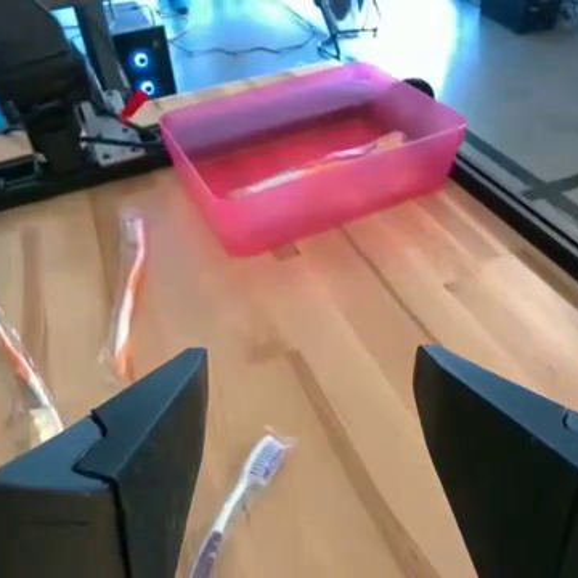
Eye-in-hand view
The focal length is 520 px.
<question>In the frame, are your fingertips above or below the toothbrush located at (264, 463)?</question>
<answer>above</answer>
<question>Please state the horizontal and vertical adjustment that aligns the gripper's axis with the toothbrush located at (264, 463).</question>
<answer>left 1.7 cm; down 15.5 cm</answer>
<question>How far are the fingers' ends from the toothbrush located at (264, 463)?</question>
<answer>22.4 cm</answer>
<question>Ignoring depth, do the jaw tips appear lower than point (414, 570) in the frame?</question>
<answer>no</answer>
